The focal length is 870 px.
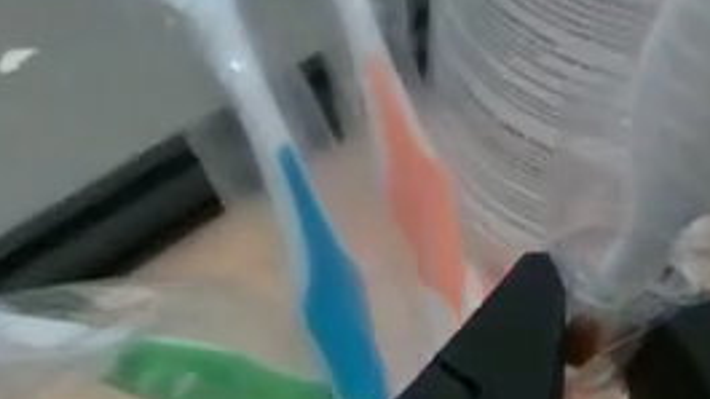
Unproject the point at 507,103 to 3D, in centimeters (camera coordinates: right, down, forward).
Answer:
(3.1, -1.9, 17.0)

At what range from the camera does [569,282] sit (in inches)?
3.66

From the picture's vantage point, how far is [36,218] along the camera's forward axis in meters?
0.24

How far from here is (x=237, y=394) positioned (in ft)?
0.47

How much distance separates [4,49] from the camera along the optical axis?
1389 millimetres

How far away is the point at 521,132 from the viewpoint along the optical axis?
176 mm

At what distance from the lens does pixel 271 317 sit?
0.808ft

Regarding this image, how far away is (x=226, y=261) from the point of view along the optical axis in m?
0.26

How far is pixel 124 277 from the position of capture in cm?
25.4

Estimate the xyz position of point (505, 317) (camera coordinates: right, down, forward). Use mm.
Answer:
(15, 12, 86)

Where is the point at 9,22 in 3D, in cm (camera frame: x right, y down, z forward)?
(-51.9, -27.4, 142.1)

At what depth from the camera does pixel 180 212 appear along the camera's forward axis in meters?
0.25
